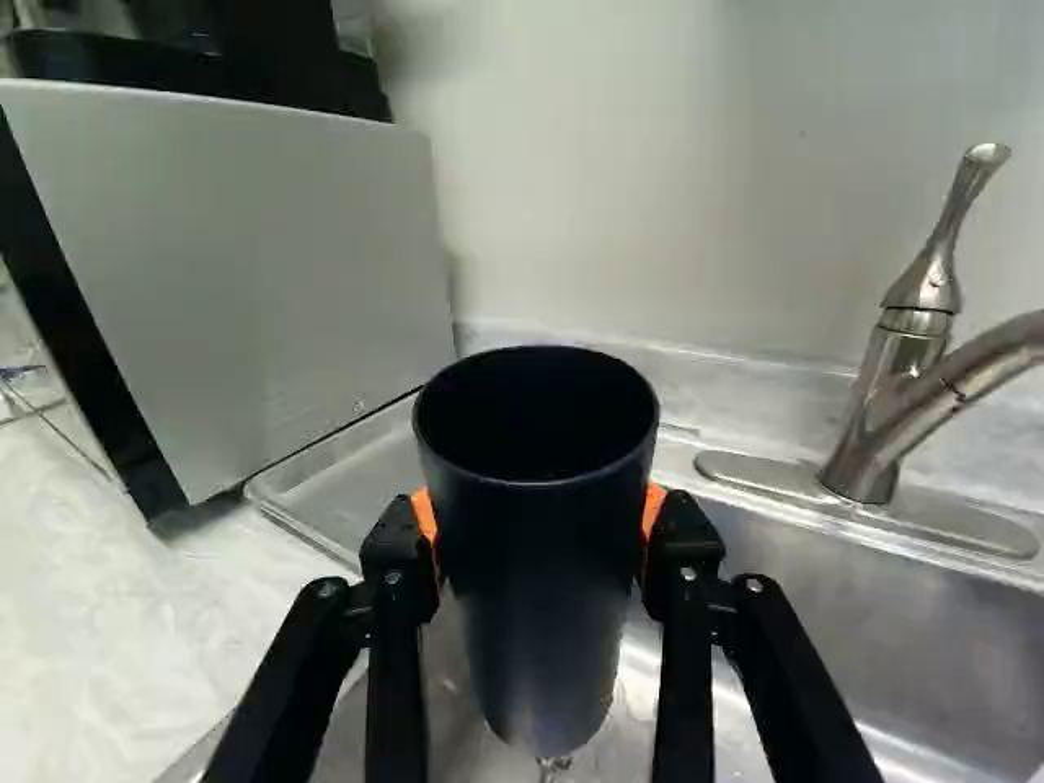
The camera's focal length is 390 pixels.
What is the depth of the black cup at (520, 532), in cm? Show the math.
Actual size ~ 15.8 cm
Edges: (495, 730), (545, 345)
Apparent size = sqrt((545 - 495)**2 + (730 - 345)**2) = 388 px
Depth = focal length * actual size / apparent size = 390 * 15.8 / 388 = 15.9 cm
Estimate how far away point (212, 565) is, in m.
0.294
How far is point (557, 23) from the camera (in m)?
0.389
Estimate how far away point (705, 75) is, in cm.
35.2
